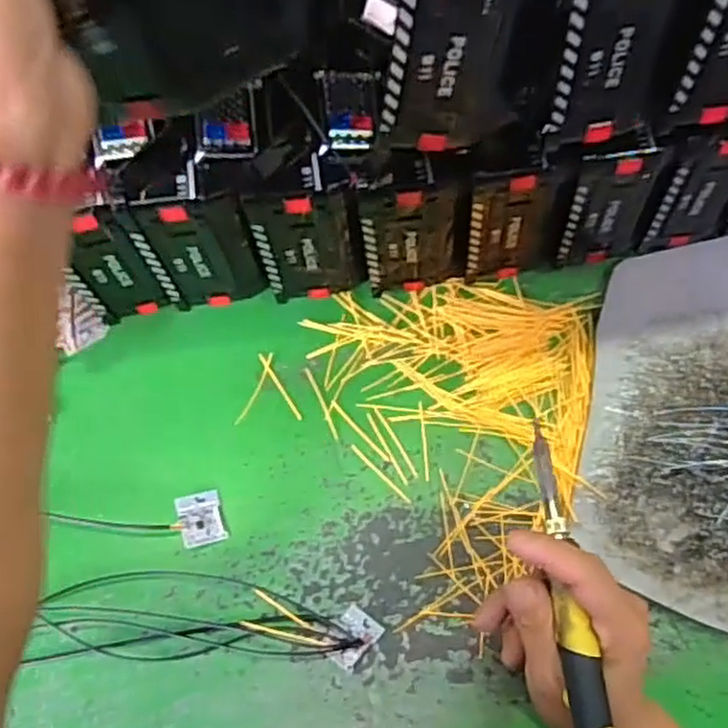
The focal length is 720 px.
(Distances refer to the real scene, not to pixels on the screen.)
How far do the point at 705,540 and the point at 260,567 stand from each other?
269 mm

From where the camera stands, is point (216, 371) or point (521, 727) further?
point (216, 371)

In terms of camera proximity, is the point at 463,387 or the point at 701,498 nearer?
the point at 701,498

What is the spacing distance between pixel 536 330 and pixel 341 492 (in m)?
0.17

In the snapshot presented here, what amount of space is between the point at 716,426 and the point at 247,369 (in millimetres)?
300

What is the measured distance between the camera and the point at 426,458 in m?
0.45

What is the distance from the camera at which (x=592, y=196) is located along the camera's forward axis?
422 mm

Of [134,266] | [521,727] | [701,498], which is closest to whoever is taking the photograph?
[521,727]

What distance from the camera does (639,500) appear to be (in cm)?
41.5

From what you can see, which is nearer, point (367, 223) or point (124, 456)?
point (367, 223)

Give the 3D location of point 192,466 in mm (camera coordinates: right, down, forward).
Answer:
(-107, 67, 462)

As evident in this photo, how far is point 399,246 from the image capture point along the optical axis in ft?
1.44

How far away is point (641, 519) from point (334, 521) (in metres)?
0.19

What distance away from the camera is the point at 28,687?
408 mm

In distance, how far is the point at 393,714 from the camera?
0.38 m

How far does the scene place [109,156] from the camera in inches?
16.26

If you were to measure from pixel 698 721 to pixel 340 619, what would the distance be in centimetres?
21.8

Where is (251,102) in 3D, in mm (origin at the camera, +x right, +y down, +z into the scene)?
(-57, -132, 425)

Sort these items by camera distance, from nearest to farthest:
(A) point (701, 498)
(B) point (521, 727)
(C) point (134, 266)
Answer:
(B) point (521, 727)
(A) point (701, 498)
(C) point (134, 266)

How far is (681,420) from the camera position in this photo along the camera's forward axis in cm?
43.4

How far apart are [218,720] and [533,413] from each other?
0.870 feet

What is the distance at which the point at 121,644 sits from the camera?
415mm

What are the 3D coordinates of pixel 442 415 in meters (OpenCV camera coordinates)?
(0.050, 0.034, 0.460)
